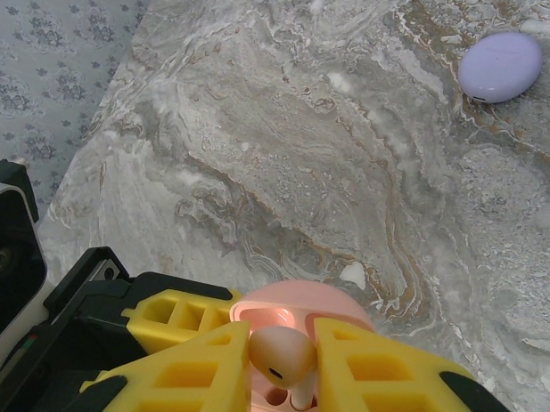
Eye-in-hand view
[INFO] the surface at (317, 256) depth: 0.285 m
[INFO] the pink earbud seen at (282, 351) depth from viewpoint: 0.082 m
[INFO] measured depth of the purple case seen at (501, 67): 0.231 m
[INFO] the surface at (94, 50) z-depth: 0.607 m
